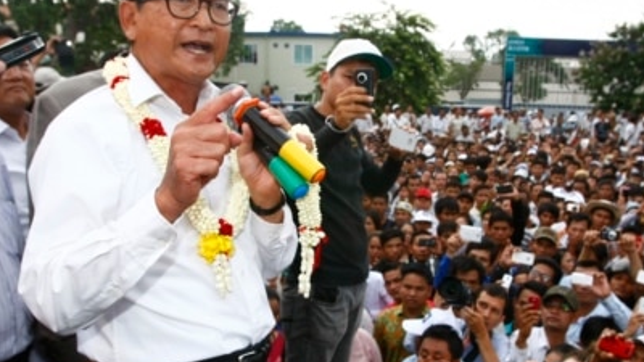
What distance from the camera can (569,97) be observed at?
32.1 m

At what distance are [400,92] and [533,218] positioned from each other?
8723mm

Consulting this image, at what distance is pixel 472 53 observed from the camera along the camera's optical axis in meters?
57.2

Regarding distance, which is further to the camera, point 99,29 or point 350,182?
point 99,29

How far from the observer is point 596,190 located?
973cm

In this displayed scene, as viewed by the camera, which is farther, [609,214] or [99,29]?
[99,29]

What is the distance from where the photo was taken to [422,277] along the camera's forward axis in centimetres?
470

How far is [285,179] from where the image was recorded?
1513 mm

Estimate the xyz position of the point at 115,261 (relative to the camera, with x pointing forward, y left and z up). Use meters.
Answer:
(1.39, 0.39, -0.15)

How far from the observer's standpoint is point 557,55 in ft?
101

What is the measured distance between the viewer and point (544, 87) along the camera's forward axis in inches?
1236

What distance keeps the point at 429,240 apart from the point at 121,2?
4828 mm

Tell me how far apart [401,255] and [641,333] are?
8.03 feet

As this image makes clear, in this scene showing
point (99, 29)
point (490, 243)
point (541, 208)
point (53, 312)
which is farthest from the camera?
point (99, 29)

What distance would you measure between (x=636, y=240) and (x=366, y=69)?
3.99 m

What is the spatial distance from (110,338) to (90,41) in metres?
32.7

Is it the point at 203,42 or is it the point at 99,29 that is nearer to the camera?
the point at 203,42

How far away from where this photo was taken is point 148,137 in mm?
1600

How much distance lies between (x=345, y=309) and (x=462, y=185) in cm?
765

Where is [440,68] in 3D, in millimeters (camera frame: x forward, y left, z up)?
(18056, -3015, 2866)

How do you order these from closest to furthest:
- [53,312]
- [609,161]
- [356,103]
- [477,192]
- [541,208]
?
[53,312], [356,103], [541,208], [477,192], [609,161]

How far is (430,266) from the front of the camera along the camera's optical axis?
20.4ft

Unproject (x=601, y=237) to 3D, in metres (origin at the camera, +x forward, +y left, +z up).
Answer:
(6.19, -2.46, -0.50)
